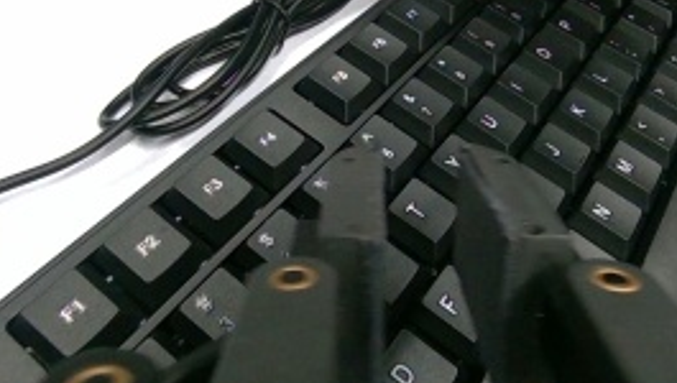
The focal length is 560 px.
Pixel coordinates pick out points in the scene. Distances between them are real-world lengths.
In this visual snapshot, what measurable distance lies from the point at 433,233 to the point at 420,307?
1.8cm

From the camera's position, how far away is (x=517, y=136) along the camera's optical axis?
0.495ft

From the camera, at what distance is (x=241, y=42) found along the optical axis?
0.566ft

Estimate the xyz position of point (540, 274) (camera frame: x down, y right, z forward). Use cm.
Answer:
(1.1, 2.8, 7.5)

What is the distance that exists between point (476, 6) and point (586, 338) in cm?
14.8

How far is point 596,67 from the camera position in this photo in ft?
0.560

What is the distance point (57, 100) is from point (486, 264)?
5.48 inches

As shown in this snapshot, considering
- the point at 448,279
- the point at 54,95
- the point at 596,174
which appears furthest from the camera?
the point at 54,95

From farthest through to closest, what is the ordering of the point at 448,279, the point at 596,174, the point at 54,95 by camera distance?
the point at 54,95 → the point at 596,174 → the point at 448,279

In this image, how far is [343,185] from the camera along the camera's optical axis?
92mm

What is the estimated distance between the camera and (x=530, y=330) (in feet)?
0.254

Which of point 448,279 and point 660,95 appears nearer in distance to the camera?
point 448,279

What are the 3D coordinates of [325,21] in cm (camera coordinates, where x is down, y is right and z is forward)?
(-6.2, -0.4, 19.8)

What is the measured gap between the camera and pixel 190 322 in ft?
0.375

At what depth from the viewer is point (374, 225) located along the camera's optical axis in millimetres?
80

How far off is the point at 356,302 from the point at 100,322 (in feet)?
0.195

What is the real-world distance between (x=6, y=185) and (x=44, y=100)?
0.121 feet

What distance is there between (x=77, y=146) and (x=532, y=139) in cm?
12.8

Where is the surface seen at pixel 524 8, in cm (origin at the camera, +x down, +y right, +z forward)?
(-6.2, 6.3, 18.1)

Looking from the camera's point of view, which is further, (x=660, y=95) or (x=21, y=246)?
(x=660, y=95)

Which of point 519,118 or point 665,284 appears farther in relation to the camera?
point 519,118

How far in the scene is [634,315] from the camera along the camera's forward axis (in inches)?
2.41

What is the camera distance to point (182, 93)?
0.547 feet
